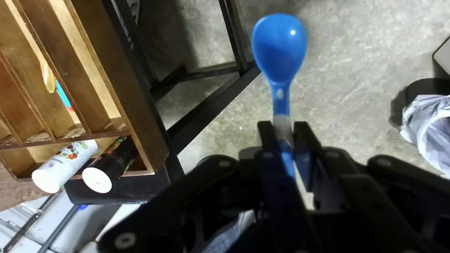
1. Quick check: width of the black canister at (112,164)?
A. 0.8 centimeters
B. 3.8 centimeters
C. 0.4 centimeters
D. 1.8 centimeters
B
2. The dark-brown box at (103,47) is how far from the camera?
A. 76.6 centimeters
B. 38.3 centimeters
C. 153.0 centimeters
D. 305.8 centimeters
B
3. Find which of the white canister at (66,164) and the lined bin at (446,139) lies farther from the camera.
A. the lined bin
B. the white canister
A
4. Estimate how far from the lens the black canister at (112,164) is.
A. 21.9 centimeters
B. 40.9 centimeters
B
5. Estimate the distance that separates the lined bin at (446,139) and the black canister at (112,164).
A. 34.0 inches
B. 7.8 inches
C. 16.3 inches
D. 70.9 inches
A
